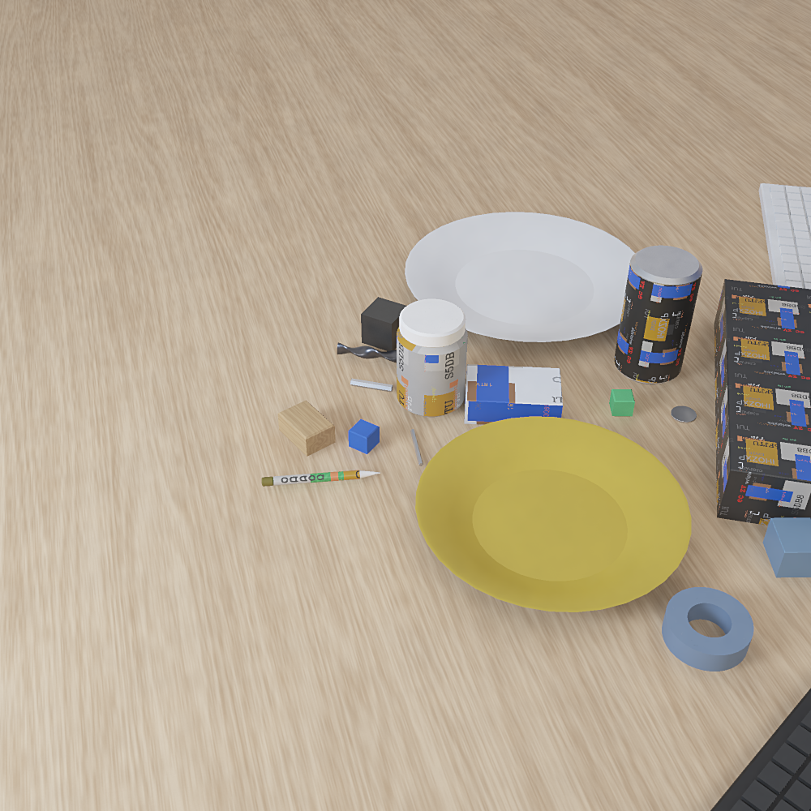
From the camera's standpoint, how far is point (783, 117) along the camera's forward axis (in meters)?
1.49

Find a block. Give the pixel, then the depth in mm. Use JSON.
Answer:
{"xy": [363, 436], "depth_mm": 914}

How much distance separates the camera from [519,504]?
87.2 cm

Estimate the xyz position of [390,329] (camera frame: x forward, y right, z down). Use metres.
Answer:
(1.027, -0.015, -0.076)

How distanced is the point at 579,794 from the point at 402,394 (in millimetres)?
408

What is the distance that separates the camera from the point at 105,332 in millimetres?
1071

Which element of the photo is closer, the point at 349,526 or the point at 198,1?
the point at 349,526

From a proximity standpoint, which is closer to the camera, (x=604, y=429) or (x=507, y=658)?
(x=507, y=658)

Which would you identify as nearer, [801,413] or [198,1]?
[801,413]

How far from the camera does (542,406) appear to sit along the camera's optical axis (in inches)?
36.96

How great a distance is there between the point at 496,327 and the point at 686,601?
1.269 ft

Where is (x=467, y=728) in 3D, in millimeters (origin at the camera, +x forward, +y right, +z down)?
(709, 43, 223)

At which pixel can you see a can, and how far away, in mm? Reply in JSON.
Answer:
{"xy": [657, 314], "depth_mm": 949}

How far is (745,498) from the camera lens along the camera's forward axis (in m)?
0.84

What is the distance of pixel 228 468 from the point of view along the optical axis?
0.91m

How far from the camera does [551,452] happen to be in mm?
914

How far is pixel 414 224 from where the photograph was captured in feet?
4.09

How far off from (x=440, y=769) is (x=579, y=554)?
0.22 metres

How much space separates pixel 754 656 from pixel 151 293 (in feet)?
2.36
